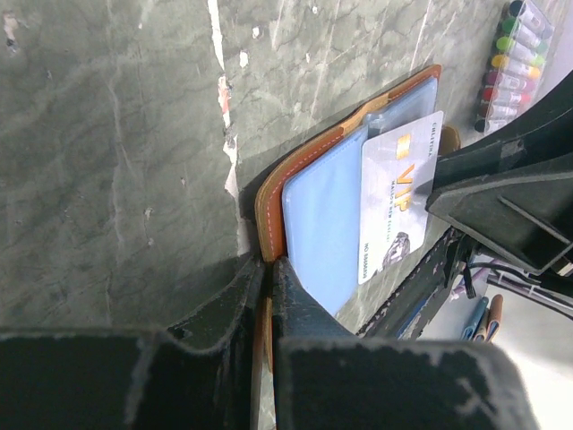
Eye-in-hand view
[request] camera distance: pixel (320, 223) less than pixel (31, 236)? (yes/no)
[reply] No
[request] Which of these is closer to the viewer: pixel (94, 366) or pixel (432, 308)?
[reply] Pixel (94, 366)
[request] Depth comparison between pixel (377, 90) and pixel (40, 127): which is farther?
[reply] Pixel (377, 90)
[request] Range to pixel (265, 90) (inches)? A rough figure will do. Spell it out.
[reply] Five inches
